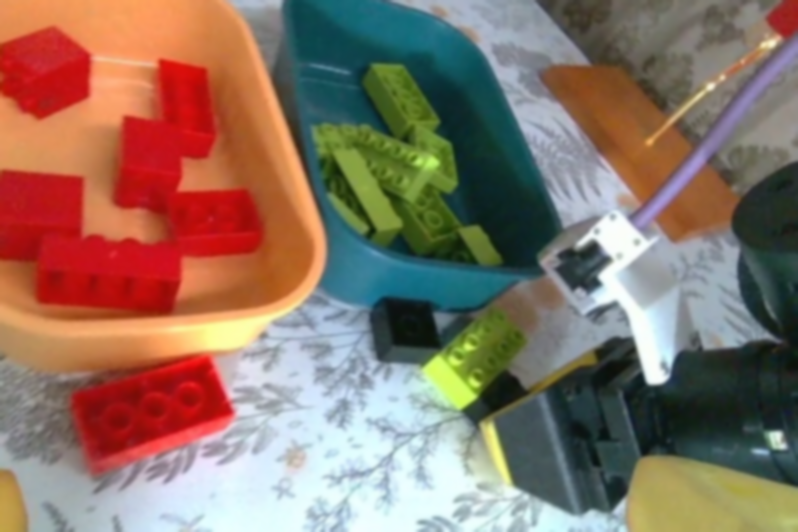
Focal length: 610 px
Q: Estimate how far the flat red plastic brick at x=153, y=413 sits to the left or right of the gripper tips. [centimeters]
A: Probably 7.2 cm left.
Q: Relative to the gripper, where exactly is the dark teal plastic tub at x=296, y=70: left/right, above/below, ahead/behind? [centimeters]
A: The move is 1.3 cm left, 2.3 cm up and 30.6 cm forward.
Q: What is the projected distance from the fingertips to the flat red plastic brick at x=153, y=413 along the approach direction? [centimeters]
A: Approximately 14.0 cm.
